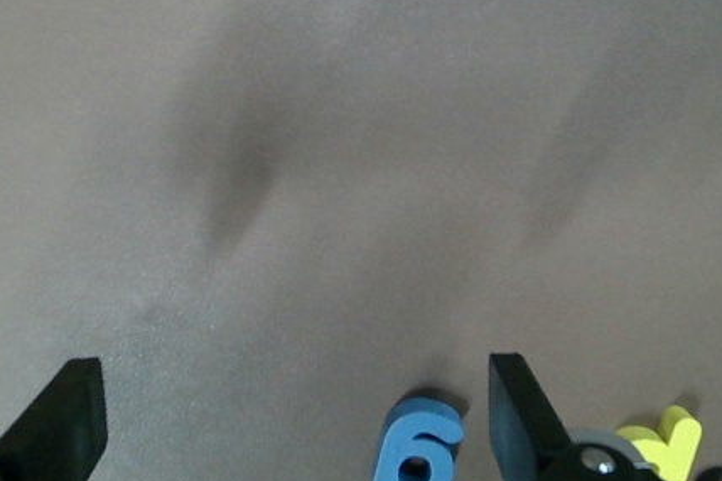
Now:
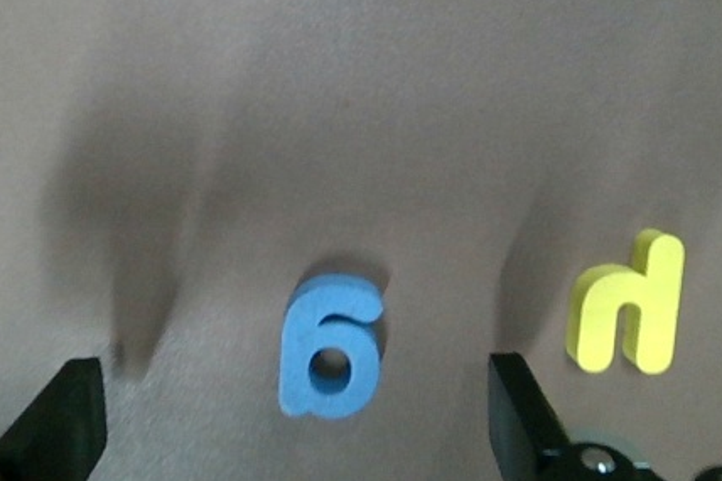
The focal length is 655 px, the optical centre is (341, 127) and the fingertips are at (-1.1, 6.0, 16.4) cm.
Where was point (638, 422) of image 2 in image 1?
out of view
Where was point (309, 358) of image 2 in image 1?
[401, 461]
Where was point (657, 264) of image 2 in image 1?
[678, 438]
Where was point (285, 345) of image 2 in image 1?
[385, 449]
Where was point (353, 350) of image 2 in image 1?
[435, 461]
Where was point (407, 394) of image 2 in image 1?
out of view
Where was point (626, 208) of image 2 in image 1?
[658, 380]
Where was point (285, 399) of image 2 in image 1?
out of view
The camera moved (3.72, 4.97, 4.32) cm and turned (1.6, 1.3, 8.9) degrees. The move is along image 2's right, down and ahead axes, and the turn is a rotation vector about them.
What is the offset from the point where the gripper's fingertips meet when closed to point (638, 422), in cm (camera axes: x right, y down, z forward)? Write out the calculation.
Match in image 1: out of view, so can't triangulate
Depth ≈ 16.2 cm
Right of the camera = (x − centre x) × depth / focal length = (638 − 341) × 16.2 / 655 = 7.3 cm
Down from the camera = (y − centre y) × depth / focal length = (422 − 127) × 16.2 / 655 = 7.3 cm
Offset = (right, down, depth) − fingertips = (7.3, 7.3, 16.2) − (-1.1, 6.0, 16.4) = (8.4, 1.3, -0.2) cm
Between the fingers? no
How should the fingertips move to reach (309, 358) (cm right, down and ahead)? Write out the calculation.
Match in image 1: (401, 461)
Lens distortion: small
Corrected for the turn = (401, 461) rotated by (-1.6, -1.3, -8.9) degrees = (440, 471)
Parallax in x = 440 − 309 = 131 px
Pixels from centre = 440 − 341 = 99 px
Depth = (focal length × move right − pixels from centre × move ahead) / parallax = (655 × 3.72 − 99 × 4.32) / 131 = (2436.6 − 427.68) / 131 = 2008.92 / 131 = 15.3 cm
Right of the camera = (x − centre x) × depth / focal length = (309 − 341) × 15.3 / 655 = -0.7 cm
Down from the camera = (y − centre y) × depth / focal length = (358 − 127) × 15.3 / 655 = 5.4 cm
Offset = (right, down, depth) − fingertips = (-0.7, 5.4, 15.3) − (-1.1, 6.0, 16.4) = (0.4, -0.6, -1.1) cm
Between the fingers? yes
